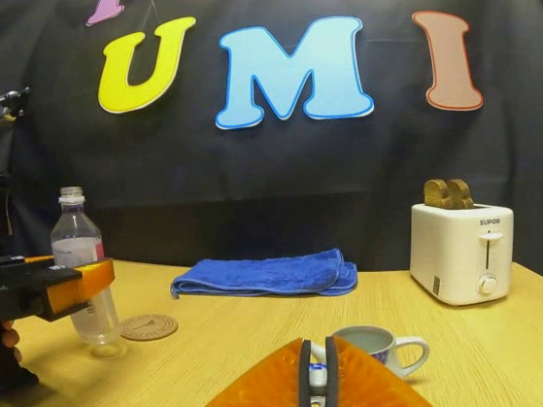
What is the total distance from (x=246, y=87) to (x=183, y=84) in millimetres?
171

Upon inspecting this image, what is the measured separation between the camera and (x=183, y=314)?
18.09 inches

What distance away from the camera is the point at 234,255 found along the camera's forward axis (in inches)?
28.41

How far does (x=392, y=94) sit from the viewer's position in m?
0.613

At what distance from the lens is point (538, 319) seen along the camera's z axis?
0.276 metres

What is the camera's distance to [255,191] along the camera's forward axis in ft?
2.256

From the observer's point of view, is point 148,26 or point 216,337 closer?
point 216,337

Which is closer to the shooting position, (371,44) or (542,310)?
(542,310)

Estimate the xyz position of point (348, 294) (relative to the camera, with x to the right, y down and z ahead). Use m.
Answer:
(0.134, 0.186, 0.520)

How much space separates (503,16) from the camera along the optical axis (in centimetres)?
52.3

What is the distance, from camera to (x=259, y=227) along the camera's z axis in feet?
2.290

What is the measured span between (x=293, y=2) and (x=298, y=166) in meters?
0.513

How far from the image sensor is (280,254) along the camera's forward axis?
695mm

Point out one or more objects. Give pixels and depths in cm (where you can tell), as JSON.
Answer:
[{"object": "bottle", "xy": [79, 247]}, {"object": "round coaster", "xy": [148, 325], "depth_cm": 39.8}, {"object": "white teapot", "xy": [376, 346]}, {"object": "teapot lid", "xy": [318, 379]}, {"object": "folded blue towel", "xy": [269, 275], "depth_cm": 58.7}, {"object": "white toaster", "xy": [464, 253], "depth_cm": 37.6}]

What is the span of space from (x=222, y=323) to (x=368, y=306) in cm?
23.1

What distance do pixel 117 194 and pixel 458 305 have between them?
817mm

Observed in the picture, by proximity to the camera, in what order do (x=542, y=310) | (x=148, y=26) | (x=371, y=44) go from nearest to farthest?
(x=542, y=310) < (x=371, y=44) < (x=148, y=26)

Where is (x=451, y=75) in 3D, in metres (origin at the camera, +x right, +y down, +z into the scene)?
(0.410, -0.348, 0.582)
